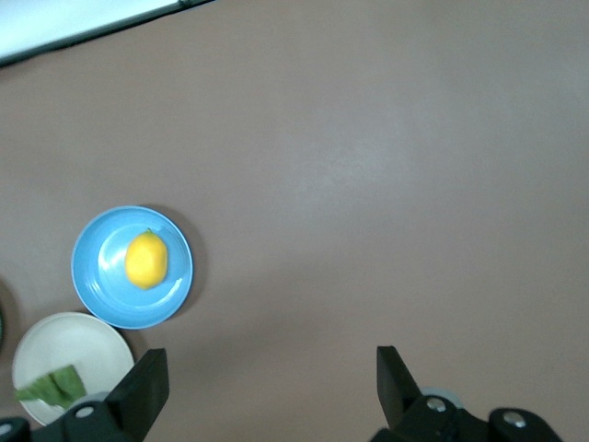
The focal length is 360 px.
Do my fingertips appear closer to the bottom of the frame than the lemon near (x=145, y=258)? yes
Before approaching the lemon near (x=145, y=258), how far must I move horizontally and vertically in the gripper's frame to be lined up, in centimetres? left by 21.1 centimetres / down by 3.6 centimetres
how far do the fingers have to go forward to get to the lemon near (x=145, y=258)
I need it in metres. 0.367 metres
